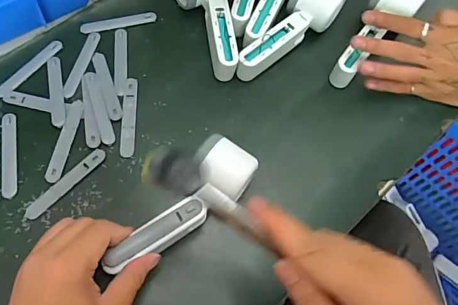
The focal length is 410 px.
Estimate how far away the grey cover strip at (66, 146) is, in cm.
45.1
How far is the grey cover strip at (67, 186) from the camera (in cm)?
43.3
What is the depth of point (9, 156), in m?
0.442
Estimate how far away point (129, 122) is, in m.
0.467
